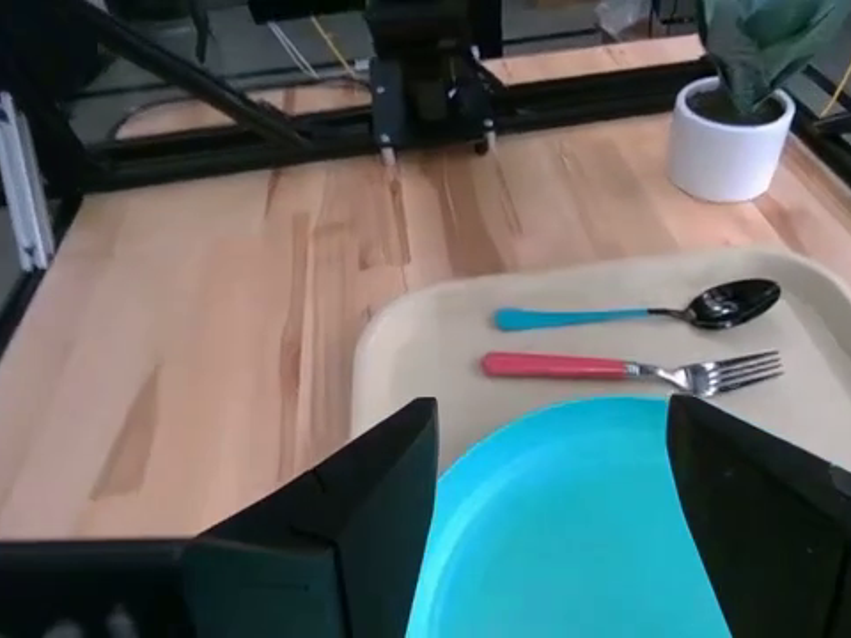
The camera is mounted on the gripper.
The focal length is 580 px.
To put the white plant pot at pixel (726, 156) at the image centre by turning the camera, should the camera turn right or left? right
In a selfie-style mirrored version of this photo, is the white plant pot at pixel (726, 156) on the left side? yes
